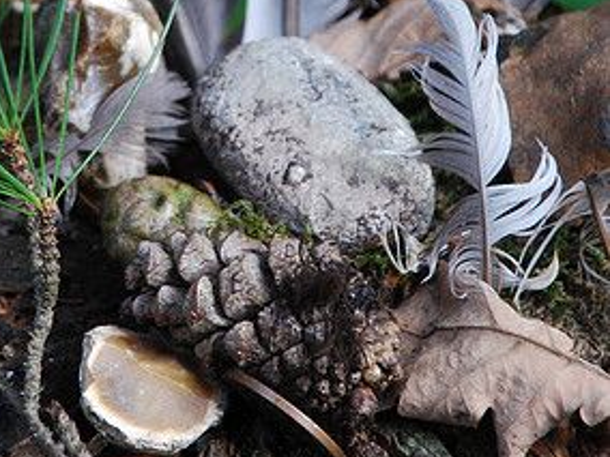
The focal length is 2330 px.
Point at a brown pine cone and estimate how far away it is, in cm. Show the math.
Location: (254, 299)
Edge pixels: (106, 211), (396, 382)
Apparent span = √((396 − 106)² + (382 − 211)²) = 337 px
Actual span ≈ 6.4 cm
Depth = focal length × actual span / apparent span = 2330 × 6.4 / 337 = 44.2 cm
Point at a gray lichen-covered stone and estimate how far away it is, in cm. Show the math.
Location: (312, 142)
Edge pixels: (207, 74), (428, 222)
Apparent span = √((428 − 207)² + (222 − 74)²) = 266 px
Actual span ≈ 5.4 cm
Depth = focal length × actual span / apparent span = 2330 × 5.4 / 266 = 47.3 cm
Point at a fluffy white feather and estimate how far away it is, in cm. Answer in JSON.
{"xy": [480, 155], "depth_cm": 44.7}
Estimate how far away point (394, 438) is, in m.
0.45
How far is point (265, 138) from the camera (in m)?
0.47
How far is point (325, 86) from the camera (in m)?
0.48
